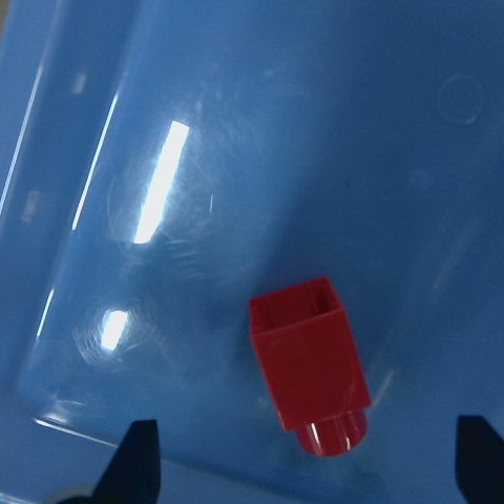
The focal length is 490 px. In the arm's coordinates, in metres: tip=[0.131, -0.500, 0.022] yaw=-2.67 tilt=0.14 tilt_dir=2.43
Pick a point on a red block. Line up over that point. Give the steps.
Red block: at (301, 335)
Where the gripper would land: (303, 425)
Offset right in the image ≈ 0.000 m
Offset up in the image ≈ 0.033 m
Image right, in the arm's axes = (cos(yaw), sin(yaw)) = (cos(-2.67), sin(-2.67)) = (-0.891, -0.454)
Image up, in the arm's axes = (-sin(yaw), cos(yaw)) = (0.454, -0.891)
Move = offset right × image right + offset up × image up = 0.000 × (-0.891, -0.454) + 0.033 × (0.454, -0.891) = (0.015, -0.029) m
Goal = tip + move = (0.131, -0.500) + (0.015, -0.029) = (0.146, -0.529) m
Length of the move = √(0.015² + (-0.029)²) = 0.033 m
Lined up before the move (within 0.02 m)? 0.033 ≥ 0.02, so no
